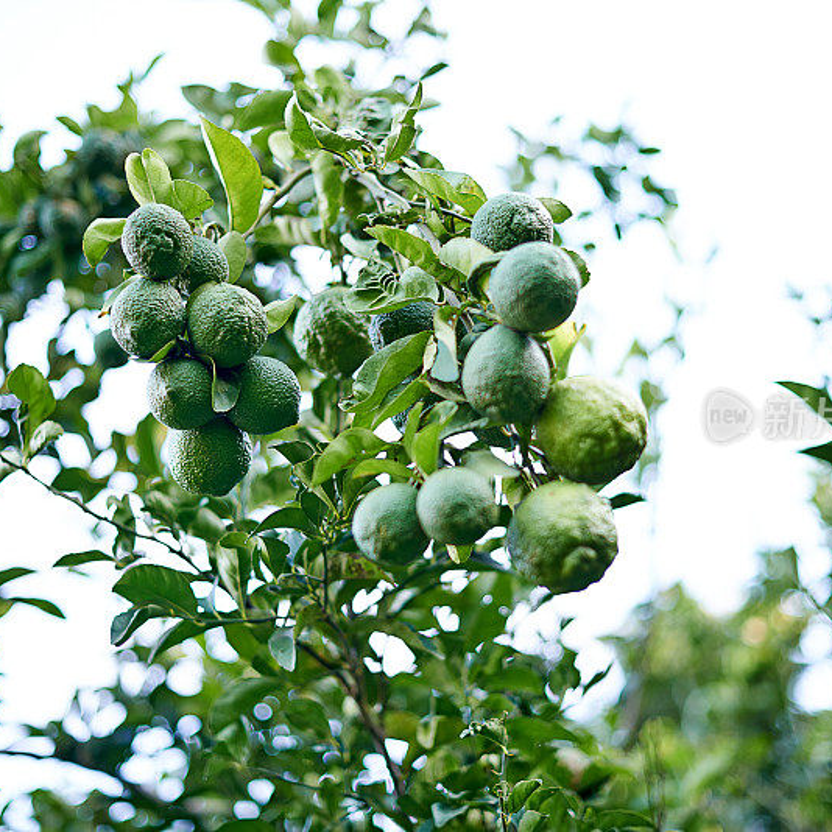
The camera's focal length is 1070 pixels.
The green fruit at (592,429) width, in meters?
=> 0.060
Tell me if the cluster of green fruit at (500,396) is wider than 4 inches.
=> yes
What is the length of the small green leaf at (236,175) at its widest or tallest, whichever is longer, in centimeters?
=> 7.5
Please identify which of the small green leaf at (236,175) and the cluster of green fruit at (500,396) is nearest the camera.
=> cluster of green fruit
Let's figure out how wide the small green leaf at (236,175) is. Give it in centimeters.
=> 2.6
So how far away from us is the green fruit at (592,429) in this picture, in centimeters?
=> 55.8
